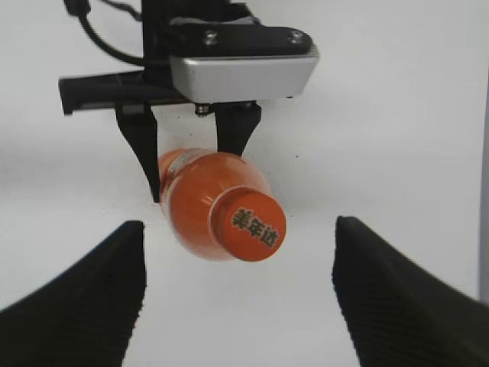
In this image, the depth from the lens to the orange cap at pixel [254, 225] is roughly 154 mm.
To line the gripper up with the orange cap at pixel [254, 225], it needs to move 6 mm to the right.
